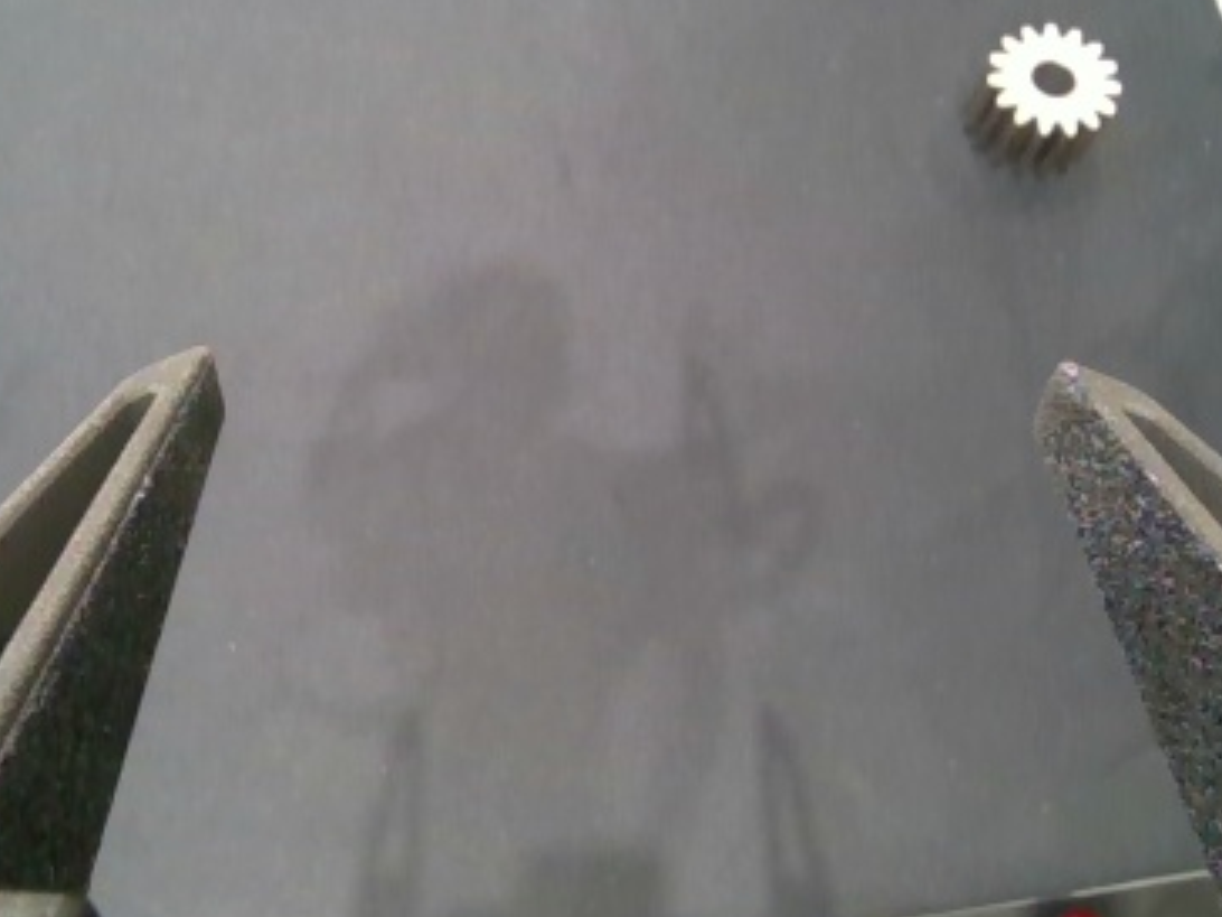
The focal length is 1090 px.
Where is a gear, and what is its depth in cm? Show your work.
Pixel: (1045, 102)
Edge pixels: (1018, 164), (1075, 31)
Span in the image = sqrt((1075 - 1018)**2 + (164 - 31)**2) = 145 px
Actual span ~ 4.6 cm
Distance from the camera = focal length * actual span / span in the image = 1090 * 4.6 / 145 = 34.6 cm
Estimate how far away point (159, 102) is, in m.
0.388
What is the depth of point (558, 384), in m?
0.351
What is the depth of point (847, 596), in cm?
32.8
